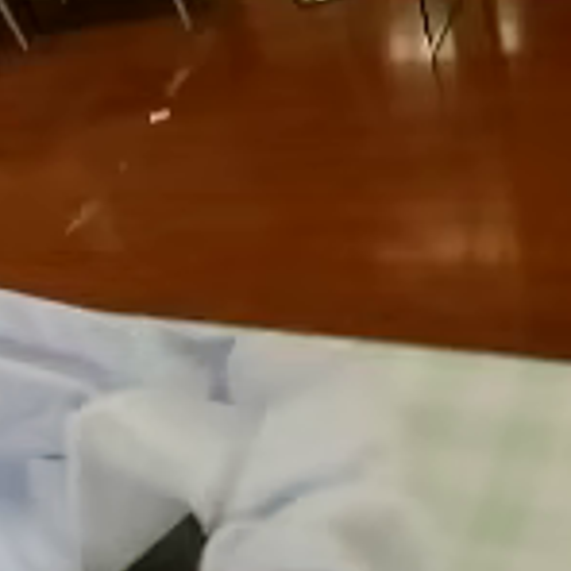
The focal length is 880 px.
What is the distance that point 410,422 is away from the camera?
0.748m

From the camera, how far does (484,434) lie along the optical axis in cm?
72.0

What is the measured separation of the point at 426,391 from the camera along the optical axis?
765 mm

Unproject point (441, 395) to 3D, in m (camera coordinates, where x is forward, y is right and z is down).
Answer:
(0.758, 0.132, 0.093)

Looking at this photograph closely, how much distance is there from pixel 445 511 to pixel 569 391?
143 mm

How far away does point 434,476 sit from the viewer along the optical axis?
2.298ft

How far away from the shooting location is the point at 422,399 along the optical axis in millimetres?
761

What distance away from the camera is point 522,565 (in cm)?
63.3

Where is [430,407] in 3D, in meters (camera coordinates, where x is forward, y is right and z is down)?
(0.752, 0.121, 0.103)

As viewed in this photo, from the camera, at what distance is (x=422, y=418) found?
0.747 metres

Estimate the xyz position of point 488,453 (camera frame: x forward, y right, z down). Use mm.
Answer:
(706, 159, 133)

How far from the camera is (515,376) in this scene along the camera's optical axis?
0.751 m

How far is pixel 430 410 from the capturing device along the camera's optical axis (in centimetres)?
75.0
